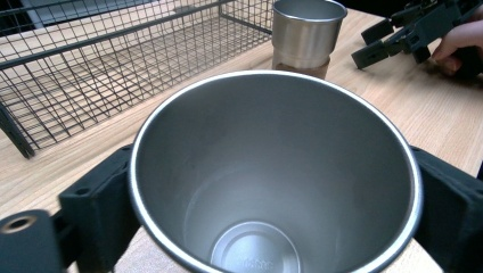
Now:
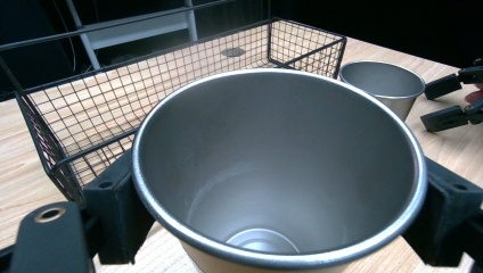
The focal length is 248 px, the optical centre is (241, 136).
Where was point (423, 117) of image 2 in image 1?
[353, 55]
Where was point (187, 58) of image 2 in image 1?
[136, 14]
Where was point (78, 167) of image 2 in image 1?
[12, 109]
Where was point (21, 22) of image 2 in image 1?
out of view
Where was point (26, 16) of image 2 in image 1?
out of view
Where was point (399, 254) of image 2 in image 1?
hidden
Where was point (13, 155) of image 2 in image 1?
out of view
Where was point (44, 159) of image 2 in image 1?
out of view
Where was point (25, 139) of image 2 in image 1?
out of view
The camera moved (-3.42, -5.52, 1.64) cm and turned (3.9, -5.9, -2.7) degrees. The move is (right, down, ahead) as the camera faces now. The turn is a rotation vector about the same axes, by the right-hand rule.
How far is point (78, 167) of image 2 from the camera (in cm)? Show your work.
In image 1: (12, 109)
Lens distortion: small
Corrected for the turn = (12, 109) rotated by (-3.9, 5.9, 2.7) degrees = (57, 118)
Parallax in y = 118 - 167 = -49 px
Pixels from centre = 118 - 136 = -18 px
Depth = (focal length × move down - pixels from centre × move ahead) / parallax = (248 × (-5.52) - (-18) × 1.64) / (-49) = (-1368.96 - (-29.52)) / (-49) = -1339.44 / (-49) = 27.3 cm
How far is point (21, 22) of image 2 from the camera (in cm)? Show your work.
In image 1: out of view, so can't triangulate
Estimated depth ≈ 118.9 cm
